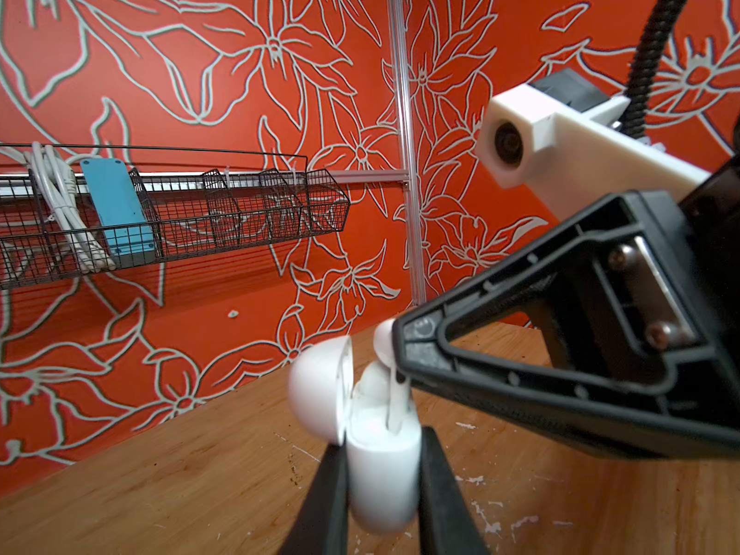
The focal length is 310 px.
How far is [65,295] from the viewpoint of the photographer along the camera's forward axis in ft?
1.65

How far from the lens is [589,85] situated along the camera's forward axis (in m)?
0.13

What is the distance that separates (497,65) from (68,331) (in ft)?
3.23

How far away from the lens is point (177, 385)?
614 mm

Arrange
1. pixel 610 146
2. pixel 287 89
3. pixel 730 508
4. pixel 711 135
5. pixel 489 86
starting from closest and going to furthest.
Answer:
pixel 610 146
pixel 730 508
pixel 711 135
pixel 287 89
pixel 489 86

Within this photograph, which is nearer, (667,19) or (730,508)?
(667,19)

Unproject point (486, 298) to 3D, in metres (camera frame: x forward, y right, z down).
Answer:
(0.093, 0.035, 0.006)

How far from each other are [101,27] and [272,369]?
64.6 cm

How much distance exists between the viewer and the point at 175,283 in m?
0.60

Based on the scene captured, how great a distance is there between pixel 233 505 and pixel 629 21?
0.96 m

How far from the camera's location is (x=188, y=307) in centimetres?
61.8

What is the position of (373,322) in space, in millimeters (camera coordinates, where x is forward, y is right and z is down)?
(940, 13, 123)

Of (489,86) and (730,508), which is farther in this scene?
(489,86)

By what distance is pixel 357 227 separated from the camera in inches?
34.48

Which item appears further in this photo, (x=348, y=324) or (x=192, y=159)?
(x=348, y=324)

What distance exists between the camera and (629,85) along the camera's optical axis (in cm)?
13.0

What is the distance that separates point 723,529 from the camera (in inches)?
10.97

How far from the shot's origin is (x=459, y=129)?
835mm

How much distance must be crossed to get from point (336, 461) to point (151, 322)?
633 mm

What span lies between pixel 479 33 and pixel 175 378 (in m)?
0.99

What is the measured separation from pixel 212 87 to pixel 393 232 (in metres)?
0.57

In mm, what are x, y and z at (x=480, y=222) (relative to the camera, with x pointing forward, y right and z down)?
(849, 308, -144)

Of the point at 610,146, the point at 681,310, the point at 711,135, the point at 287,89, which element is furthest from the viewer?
the point at 287,89
